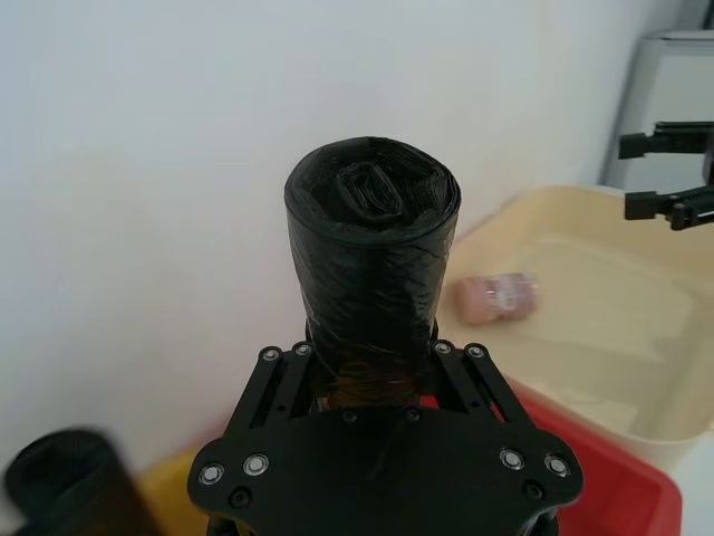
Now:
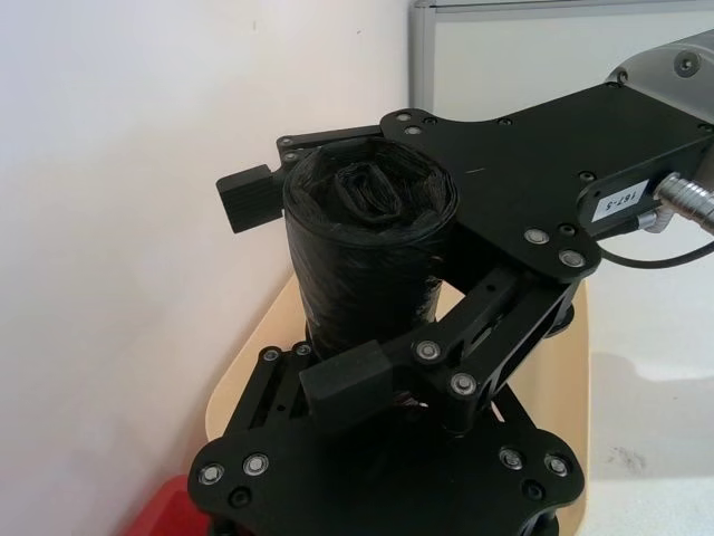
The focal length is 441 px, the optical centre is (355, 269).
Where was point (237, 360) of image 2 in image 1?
hidden
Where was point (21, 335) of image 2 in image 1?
hidden
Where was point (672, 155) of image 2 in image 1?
out of view
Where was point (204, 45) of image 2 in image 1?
[475, 34]
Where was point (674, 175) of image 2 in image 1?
out of view
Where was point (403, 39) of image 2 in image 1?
[623, 65]
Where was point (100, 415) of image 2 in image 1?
hidden
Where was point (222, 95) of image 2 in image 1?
[475, 72]
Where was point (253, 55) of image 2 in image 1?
[502, 49]
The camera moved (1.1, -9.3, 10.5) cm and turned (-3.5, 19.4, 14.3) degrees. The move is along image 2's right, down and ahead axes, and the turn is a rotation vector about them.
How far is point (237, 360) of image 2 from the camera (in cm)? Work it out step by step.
Same point in image 1: hidden, so can't triangulate
Estimated depth ≈ 32.5 cm
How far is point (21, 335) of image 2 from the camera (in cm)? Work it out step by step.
Same point in image 1: hidden, so can't triangulate
Estimated depth ≈ 18.7 cm
